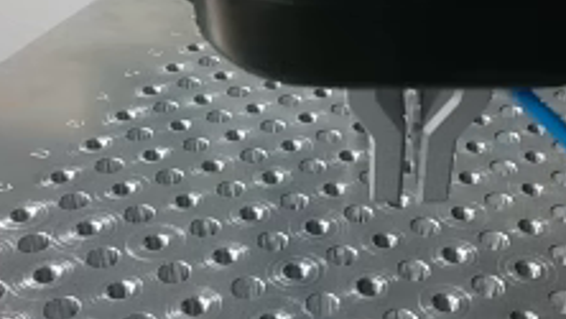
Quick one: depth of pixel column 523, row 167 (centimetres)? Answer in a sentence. The z-distance from the camera to pixel column 523, row 167 is 25 centimetres.
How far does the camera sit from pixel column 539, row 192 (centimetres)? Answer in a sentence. Measured from the camera, pixel column 539, row 192 is 24 centimetres away.
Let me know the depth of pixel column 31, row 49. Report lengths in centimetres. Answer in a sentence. In this image, the depth of pixel column 31, row 49 is roughly 32 centimetres.
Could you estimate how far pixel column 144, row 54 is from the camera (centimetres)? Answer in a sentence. Seen from the camera, pixel column 144, row 54 lies at a depth of 32 centimetres.
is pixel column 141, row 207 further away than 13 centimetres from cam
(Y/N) Y
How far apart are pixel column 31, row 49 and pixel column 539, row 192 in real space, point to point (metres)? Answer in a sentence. Measured in 3D, the distance from pixel column 31, row 49 to pixel column 539, row 192 is 0.20 metres.
